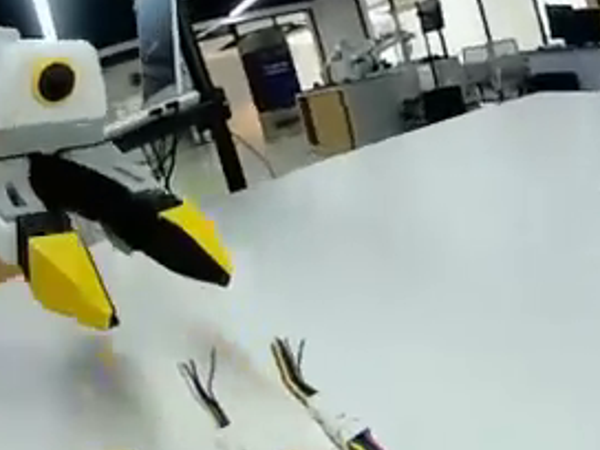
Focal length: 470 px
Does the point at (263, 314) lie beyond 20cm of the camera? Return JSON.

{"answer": true}

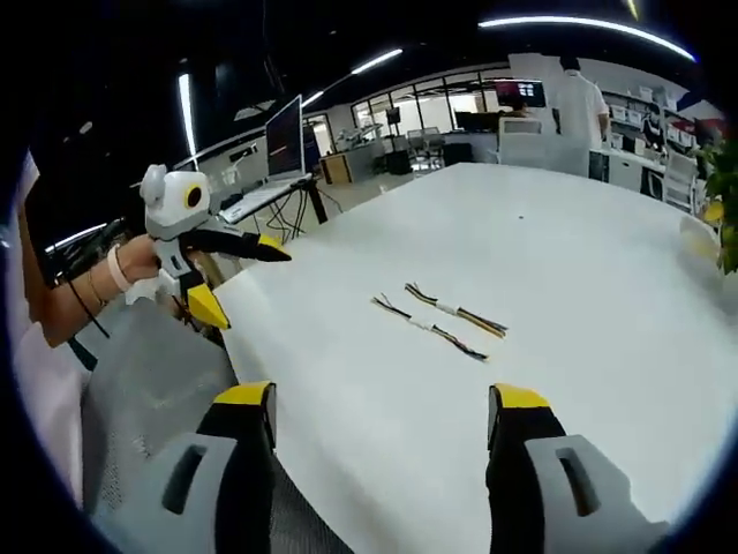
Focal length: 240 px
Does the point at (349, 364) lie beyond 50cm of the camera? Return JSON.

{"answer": false}

